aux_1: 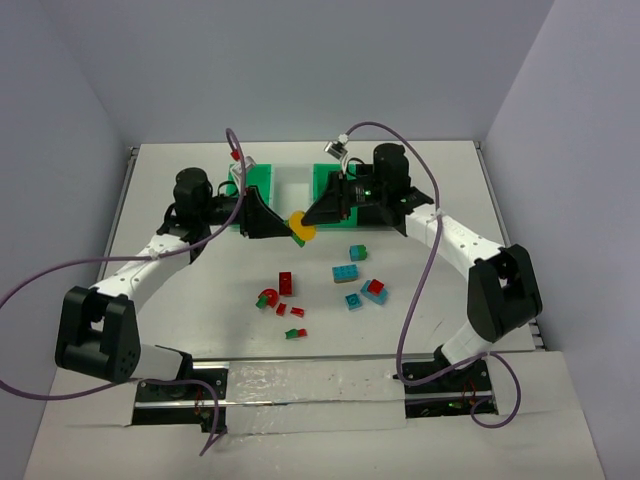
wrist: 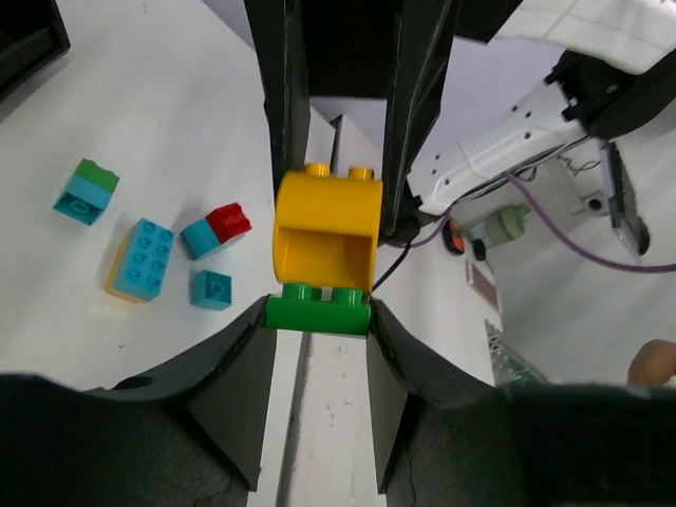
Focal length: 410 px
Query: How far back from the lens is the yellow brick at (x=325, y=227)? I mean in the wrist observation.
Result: About 12.2 centimeters
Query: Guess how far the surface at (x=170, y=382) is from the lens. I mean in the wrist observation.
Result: About 7.2 centimeters
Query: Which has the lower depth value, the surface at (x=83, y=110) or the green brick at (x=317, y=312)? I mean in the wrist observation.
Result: The green brick at (x=317, y=312)
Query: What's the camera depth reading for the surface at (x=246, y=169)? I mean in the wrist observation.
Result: About 53.6 centimeters
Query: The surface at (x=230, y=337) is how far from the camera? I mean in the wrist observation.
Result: About 10.1 centimeters
